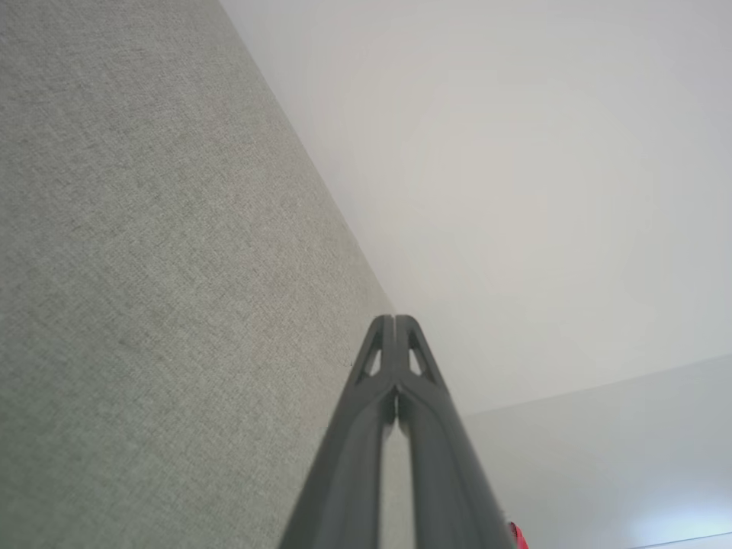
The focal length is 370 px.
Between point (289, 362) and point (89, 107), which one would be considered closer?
point (89, 107)

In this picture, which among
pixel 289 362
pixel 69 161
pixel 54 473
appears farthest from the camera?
pixel 289 362

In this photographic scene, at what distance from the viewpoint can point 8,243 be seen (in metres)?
0.143

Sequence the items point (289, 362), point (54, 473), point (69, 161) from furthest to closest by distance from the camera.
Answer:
point (289, 362)
point (69, 161)
point (54, 473)

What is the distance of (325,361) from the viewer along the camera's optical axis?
0.294 m

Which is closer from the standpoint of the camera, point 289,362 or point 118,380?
point 118,380

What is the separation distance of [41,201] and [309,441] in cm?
18.7

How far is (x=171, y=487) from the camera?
0.161m

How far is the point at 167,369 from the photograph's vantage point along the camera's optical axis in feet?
0.589

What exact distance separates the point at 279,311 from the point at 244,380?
0.205 feet

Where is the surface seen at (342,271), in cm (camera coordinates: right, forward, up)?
(-2.3, 38.5, 0.3)

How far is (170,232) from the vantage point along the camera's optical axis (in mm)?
210

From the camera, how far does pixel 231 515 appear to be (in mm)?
180

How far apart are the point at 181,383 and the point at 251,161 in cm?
19.2

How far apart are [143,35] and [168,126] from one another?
0.230ft

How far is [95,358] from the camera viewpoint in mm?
155

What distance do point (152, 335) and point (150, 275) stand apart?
30 millimetres

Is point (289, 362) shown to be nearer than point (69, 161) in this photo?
No

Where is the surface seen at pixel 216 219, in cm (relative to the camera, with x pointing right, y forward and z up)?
(-9.4, 24.7, 3.4)

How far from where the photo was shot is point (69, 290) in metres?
0.156

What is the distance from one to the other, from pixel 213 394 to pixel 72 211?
4.10 inches

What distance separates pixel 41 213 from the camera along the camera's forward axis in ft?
0.513

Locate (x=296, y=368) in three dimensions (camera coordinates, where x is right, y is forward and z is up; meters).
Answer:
(-0.048, 0.259, -0.065)
